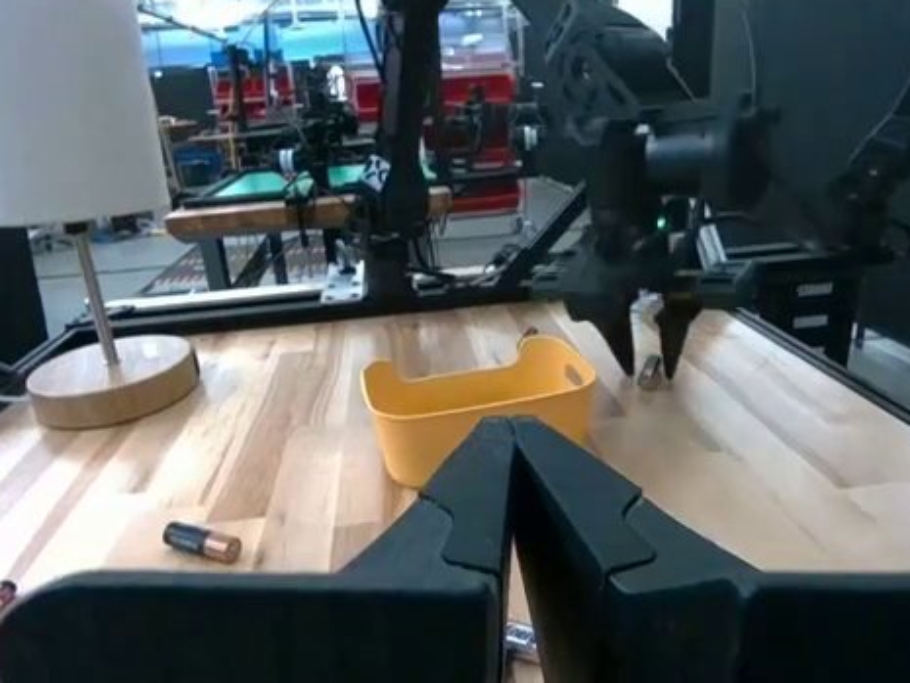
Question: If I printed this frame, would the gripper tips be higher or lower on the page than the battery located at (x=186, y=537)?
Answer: higher

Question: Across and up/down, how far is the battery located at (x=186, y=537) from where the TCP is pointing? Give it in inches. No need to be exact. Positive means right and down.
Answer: [-7, 7]

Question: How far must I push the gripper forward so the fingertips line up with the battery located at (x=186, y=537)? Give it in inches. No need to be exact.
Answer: 8

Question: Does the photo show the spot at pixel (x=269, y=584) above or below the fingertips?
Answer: below

